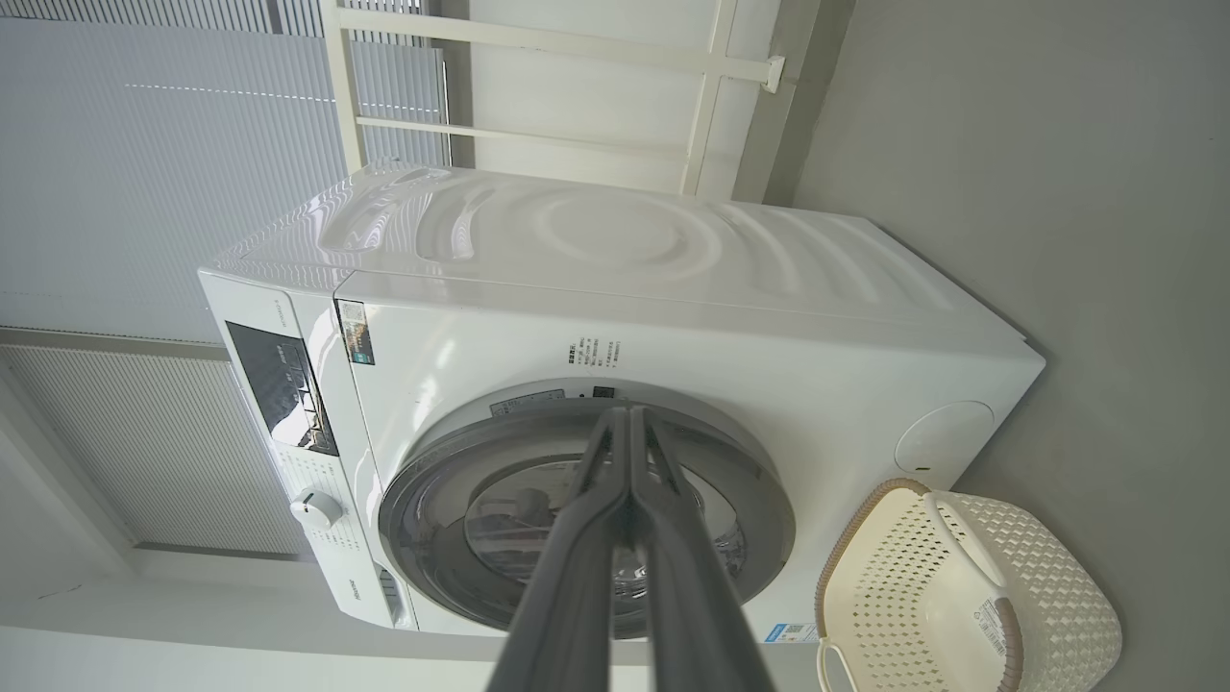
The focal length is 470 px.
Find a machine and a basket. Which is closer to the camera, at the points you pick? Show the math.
Machine: at (673, 317), depth ≈ 44.4 cm
Basket: at (1047, 577), depth ≈ 39.9 cm
Depths: 39.9 < 44.4
Closer to the camera: basket
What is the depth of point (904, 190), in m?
0.74
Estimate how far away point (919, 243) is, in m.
0.70
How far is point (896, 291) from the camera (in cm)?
56.0
